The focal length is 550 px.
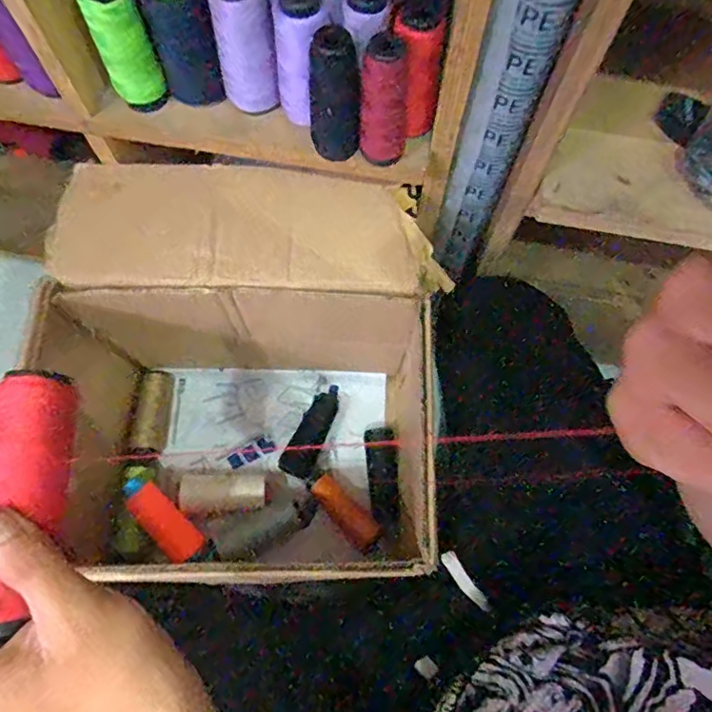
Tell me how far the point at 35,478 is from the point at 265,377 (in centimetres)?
53.1

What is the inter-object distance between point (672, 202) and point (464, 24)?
258mm

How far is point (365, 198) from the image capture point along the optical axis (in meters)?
0.56

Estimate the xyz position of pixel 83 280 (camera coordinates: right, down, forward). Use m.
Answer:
(-0.260, -0.073, 0.540)

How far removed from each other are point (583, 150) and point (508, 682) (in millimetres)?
450

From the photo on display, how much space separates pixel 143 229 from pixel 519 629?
490 millimetres

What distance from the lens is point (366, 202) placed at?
1.838ft

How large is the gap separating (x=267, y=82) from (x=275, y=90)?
0.01 meters

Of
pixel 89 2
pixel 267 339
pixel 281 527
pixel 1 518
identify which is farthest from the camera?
pixel 267 339

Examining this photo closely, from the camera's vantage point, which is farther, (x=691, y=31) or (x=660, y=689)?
(x=691, y=31)

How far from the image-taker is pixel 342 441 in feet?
2.52

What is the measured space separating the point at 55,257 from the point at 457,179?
15.81 inches

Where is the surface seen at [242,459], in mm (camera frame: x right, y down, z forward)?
(-154, 140, 761)

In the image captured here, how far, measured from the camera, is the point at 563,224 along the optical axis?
0.53m

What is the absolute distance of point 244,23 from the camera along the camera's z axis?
444 millimetres

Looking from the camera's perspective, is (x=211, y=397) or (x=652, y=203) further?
(x=211, y=397)

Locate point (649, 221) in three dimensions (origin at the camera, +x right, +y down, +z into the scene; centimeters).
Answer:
(27.6, -12.6, 49.9)

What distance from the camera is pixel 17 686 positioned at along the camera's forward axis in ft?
0.76

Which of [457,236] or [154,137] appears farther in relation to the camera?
[457,236]

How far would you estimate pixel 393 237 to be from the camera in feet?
1.82

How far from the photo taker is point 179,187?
569 mm

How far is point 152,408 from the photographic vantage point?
2.499 ft

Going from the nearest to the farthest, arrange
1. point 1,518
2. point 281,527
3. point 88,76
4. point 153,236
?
point 1,518
point 88,76
point 153,236
point 281,527
